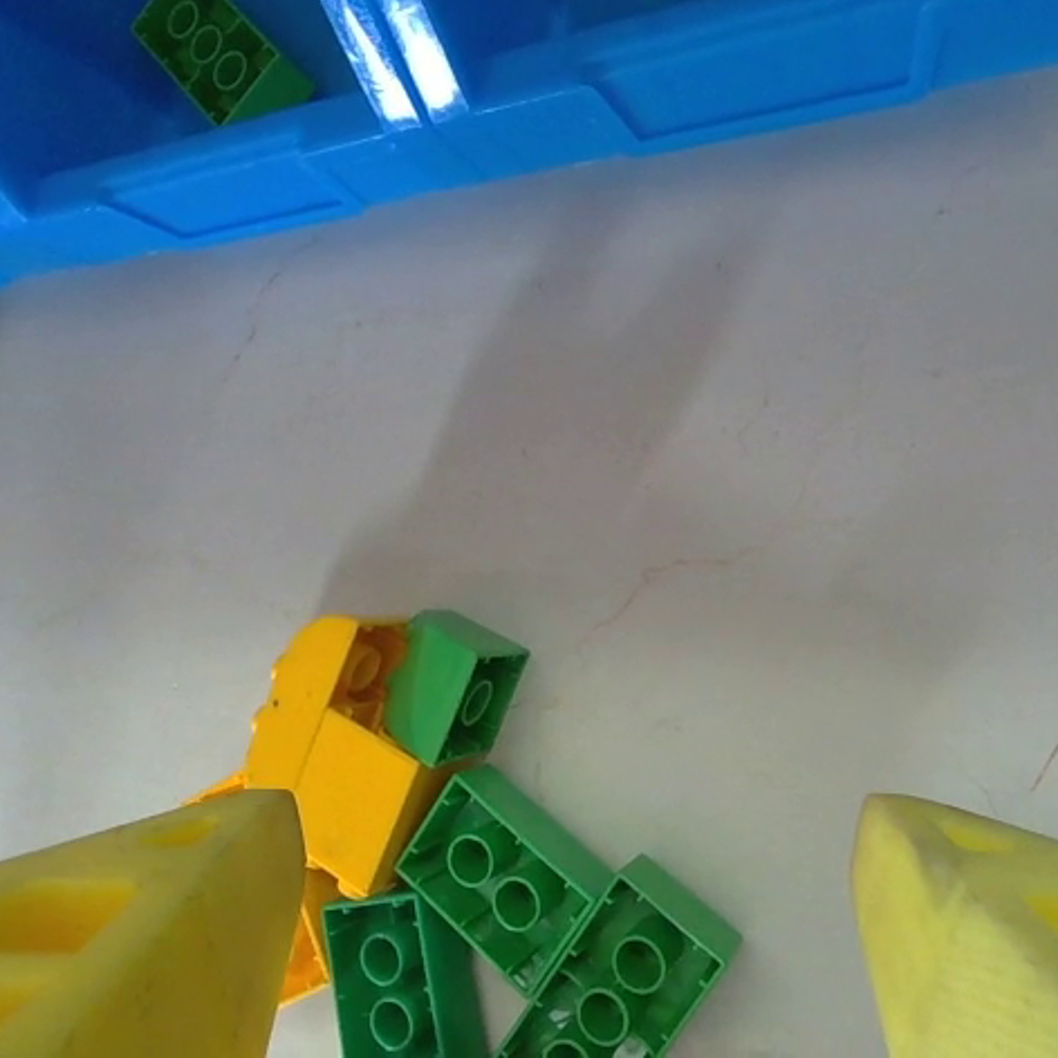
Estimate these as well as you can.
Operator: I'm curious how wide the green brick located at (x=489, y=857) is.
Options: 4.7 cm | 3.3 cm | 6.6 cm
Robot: 4.7 cm
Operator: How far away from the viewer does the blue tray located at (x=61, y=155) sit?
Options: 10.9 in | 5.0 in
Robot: 10.9 in
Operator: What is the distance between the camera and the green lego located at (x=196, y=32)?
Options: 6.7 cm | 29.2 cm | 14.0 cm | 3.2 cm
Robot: 29.2 cm
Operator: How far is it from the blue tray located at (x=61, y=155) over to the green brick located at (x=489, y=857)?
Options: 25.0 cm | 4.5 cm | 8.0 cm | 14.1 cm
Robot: 25.0 cm
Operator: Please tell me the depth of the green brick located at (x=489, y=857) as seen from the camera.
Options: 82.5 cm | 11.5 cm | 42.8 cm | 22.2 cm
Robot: 22.2 cm
